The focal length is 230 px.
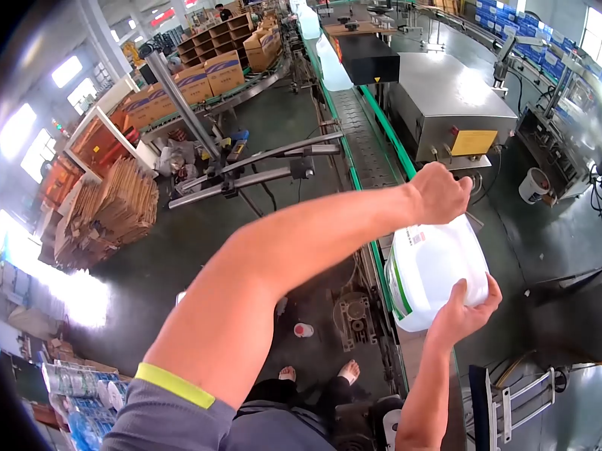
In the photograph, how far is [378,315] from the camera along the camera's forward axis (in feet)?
2.023

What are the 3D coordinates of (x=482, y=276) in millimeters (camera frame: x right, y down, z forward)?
(268, 75, 261)

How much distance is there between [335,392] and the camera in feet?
3.937

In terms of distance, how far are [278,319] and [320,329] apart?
30.0 centimetres

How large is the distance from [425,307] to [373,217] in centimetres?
21.5

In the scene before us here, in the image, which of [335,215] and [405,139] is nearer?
[335,215]

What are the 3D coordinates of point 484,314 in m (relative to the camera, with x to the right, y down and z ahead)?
(0.267, 0.131, 0.242)

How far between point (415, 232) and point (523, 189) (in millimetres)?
2238

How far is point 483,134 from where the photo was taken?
0.653m

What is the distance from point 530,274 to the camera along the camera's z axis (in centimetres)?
120.3

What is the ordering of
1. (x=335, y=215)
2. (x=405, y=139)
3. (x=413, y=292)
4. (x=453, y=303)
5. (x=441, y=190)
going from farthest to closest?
1. (x=405, y=139)
2. (x=413, y=292)
3. (x=441, y=190)
4. (x=453, y=303)
5. (x=335, y=215)

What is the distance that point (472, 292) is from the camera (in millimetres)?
259

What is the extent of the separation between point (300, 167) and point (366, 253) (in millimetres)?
367

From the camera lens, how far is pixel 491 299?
9.68 inches

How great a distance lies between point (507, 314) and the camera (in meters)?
1.007

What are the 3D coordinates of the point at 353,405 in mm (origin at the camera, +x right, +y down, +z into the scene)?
(124, 489, 478)

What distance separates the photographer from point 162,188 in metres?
2.586

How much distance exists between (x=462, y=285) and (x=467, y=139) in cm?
71.7

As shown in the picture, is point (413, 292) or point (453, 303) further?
point (413, 292)

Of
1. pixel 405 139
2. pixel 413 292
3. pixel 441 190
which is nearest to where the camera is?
pixel 441 190

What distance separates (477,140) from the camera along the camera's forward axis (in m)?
0.687

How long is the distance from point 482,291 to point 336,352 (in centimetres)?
130.5
